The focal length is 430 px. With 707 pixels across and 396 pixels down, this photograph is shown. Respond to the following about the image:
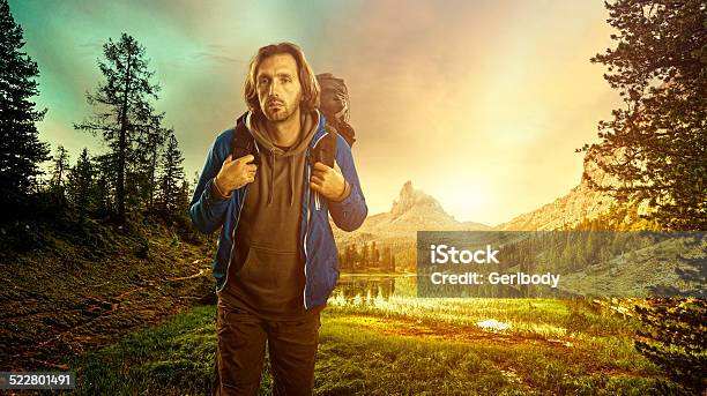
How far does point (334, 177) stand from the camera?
2725 millimetres

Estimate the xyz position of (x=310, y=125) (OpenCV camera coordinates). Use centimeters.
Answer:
(-30, -50, 296)

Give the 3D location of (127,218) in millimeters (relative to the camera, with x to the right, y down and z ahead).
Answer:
(-12083, 1113, 22938)

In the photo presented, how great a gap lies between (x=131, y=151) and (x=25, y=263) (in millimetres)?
8829

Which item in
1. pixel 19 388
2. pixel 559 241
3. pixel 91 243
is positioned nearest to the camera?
pixel 19 388

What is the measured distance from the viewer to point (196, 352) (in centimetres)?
960

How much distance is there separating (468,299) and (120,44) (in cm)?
2606

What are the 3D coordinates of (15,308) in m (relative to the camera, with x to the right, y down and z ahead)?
(-8.81, 2.89, 11.17)

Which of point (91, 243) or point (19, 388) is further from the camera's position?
point (91, 243)

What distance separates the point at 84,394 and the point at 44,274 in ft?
30.9

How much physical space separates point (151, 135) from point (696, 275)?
22866mm

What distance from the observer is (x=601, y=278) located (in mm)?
33500

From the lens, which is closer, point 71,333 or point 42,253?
point 71,333

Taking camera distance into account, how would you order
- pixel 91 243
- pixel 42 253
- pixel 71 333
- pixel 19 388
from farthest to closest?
pixel 91 243 > pixel 42 253 > pixel 71 333 > pixel 19 388

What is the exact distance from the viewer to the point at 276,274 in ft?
9.05

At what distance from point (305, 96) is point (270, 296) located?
136 cm

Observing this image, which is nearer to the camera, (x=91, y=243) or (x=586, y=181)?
(x=586, y=181)

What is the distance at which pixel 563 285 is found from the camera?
3575 cm

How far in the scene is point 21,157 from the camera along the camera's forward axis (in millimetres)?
17766

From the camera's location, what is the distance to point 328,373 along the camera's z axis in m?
8.65

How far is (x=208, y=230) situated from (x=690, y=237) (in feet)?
23.0

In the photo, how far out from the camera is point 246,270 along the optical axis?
271cm

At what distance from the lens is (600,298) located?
24.4m
